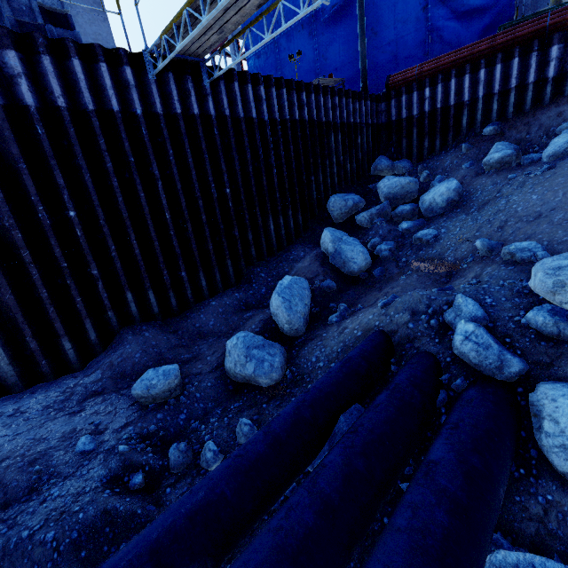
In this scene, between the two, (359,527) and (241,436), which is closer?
(359,527)

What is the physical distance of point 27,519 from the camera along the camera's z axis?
3.72 m

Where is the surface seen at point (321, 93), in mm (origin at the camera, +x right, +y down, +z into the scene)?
(1430, -7216, 10766)

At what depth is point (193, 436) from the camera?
5.03 meters

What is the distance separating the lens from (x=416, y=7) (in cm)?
1630

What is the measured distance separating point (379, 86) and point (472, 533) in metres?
23.2

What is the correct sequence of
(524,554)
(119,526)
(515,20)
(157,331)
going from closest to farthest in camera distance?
(524,554) → (119,526) → (157,331) → (515,20)

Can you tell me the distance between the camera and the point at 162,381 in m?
5.37

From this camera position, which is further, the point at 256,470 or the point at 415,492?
the point at 256,470

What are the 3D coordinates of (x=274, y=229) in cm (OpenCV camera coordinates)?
(-34, -197, 1026)

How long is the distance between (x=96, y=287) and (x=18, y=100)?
3.78 m

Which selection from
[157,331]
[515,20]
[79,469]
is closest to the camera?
[79,469]

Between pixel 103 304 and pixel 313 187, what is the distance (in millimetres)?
8240

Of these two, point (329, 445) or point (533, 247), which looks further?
point (533, 247)

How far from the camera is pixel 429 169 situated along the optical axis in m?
12.0

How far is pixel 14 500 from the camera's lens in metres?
4.00

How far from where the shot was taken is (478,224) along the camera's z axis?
7.23 meters

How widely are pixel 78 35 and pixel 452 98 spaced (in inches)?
506

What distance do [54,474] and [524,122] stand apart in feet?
52.6

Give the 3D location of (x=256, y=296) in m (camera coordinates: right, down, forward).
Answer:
(-0.82, 0.39, 8.63)

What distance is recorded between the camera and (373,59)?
1875 cm

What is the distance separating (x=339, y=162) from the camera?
39.9 feet

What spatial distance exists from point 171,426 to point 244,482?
290 cm
